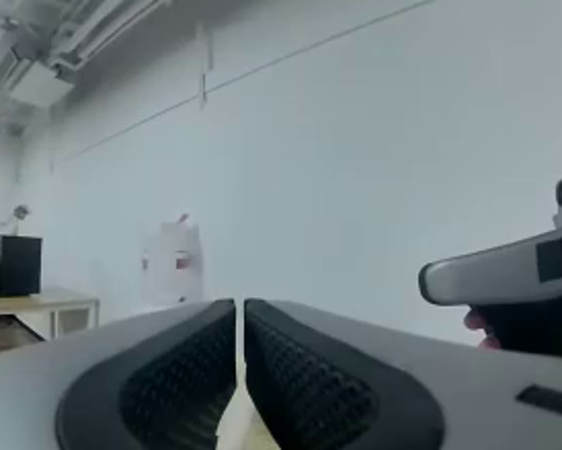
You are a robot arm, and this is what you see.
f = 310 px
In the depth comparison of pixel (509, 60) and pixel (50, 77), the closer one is pixel (509, 60).
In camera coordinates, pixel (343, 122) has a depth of 1.4 m.
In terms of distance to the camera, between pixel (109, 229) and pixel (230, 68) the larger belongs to pixel (109, 229).
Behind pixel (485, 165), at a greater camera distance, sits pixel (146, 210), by 1.0 m.
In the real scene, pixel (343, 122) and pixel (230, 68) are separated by 0.8 m, point to point.
